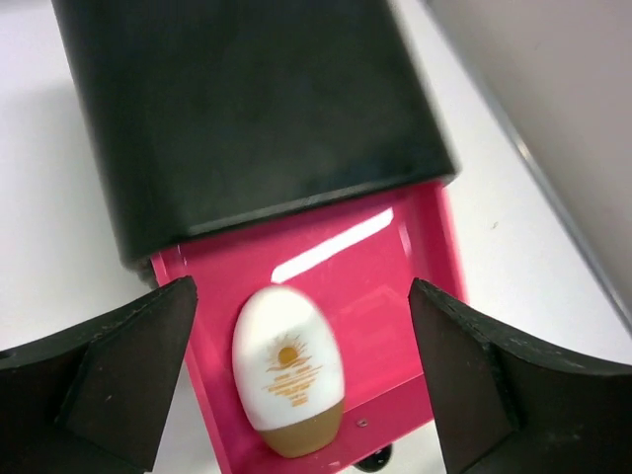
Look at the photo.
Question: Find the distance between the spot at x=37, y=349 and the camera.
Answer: 8.0 centimeters

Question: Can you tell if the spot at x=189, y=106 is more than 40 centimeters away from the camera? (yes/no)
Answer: no

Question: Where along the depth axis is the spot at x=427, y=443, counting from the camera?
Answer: 36.6 centimeters

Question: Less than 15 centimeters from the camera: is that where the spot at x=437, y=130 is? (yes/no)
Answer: no

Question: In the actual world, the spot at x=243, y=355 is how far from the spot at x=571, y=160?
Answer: 49.2 centimeters

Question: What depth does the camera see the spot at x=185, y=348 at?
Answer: 13.7 centimeters

